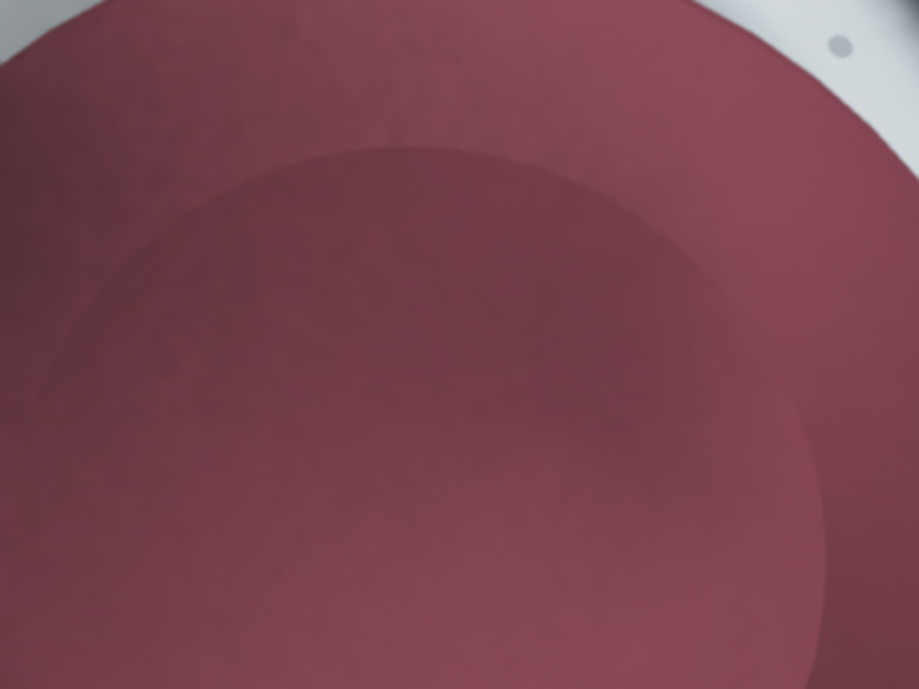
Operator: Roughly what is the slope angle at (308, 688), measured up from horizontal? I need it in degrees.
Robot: About 0 deg
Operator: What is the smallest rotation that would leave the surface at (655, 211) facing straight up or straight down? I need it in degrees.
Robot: About 28 deg
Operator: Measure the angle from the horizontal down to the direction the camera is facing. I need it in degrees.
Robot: About 70 deg
